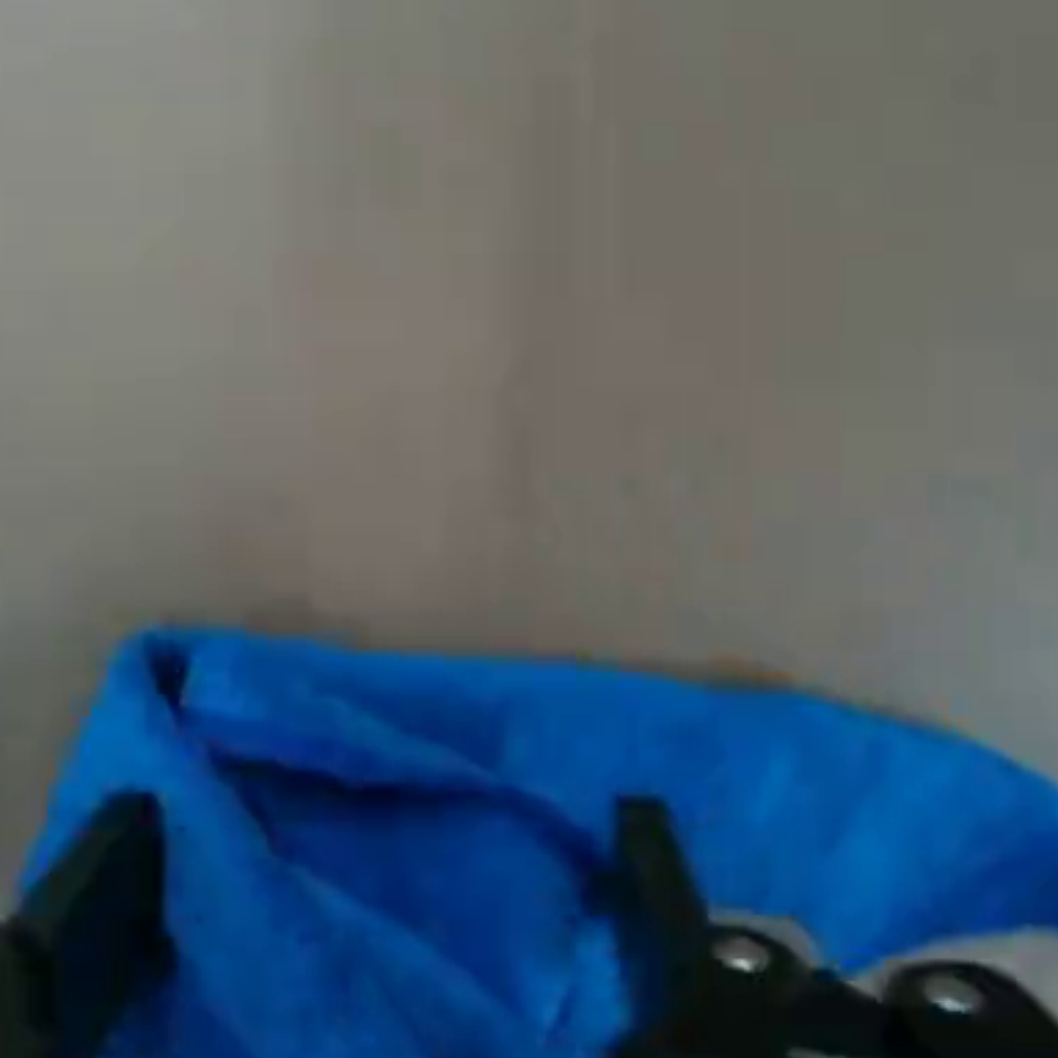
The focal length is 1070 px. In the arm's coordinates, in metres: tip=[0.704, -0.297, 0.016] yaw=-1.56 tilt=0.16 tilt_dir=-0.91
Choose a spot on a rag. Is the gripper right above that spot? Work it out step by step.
Rag: pixel (472, 874)
Where the gripper would land: (391, 835)
Offset right in the picture ~ 0.011 m
Offset up in the picture ~ -0.005 m
Picture right, in the arm's axes = (cos(yaw), sin(yaw)) = (cos(-1.56), sin(-1.56)) = (0.011, -1.000)
Picture up, in the arm's axes = (-sin(yaw), cos(yaw)) = (1.000, 0.011)
Move = offset right * picture right + offset up * picture up = 0.011 * (0.011, -1.000) + (-0.005) * (1.000, 0.011) = (-0.005, -0.011) m
Goal = tip + move = (0.704, -0.297) + (-0.005, -0.011) = (0.699, -0.308) m
Distance to move = sqrt((-0.005)**2 + (-0.011)**2) = 0.012 m
Lined up (within 0.02 m)? 0.012 < 0.02, so yes
